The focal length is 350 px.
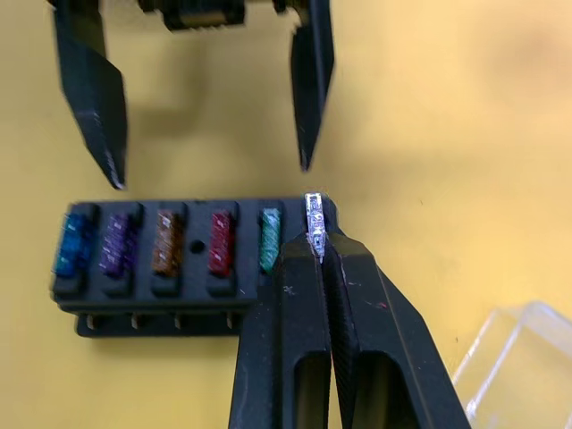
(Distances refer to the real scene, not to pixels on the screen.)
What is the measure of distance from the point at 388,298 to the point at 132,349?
0.109 meters

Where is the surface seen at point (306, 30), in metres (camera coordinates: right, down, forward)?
(0.007, -0.065, 0.123)

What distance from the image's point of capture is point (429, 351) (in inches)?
2.37

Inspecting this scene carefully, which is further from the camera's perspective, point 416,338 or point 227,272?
point 227,272

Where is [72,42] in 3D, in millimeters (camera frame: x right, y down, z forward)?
(-76, -61, 123)

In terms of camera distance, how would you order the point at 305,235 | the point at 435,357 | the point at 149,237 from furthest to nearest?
the point at 149,237 > the point at 305,235 > the point at 435,357

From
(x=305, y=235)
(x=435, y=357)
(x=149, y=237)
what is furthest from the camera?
(x=149, y=237)

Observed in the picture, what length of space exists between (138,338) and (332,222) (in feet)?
0.292

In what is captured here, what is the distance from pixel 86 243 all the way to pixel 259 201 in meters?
0.064

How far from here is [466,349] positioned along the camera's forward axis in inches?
5.13

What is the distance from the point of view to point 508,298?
0.137 m

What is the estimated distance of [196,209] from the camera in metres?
0.129

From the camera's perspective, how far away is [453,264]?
0.143 m

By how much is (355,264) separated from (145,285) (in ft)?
0.267

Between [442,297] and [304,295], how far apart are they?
0.095 meters

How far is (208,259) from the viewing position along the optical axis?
122mm

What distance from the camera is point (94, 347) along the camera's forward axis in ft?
0.441

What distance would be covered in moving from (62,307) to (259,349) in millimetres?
97

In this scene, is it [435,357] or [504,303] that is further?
[504,303]

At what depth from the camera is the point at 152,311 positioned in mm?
124

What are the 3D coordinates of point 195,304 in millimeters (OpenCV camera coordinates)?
(-31, 31, 119)

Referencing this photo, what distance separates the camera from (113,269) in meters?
0.118
